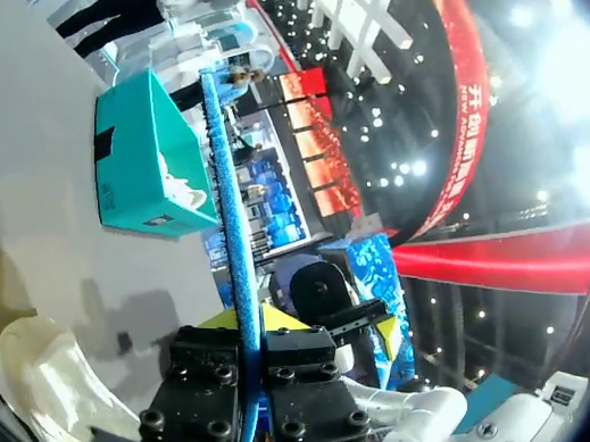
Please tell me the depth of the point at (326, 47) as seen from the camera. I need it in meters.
It's about 5.699 m away.
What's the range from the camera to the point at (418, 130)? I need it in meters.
It's 4.350 m away.
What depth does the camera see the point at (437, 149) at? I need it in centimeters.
That's 408.3 cm.
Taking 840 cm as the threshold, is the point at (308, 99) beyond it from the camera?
no
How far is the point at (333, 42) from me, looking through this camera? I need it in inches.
Depth: 207.3 in.
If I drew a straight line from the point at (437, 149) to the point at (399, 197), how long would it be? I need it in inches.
I get 65.1 in.
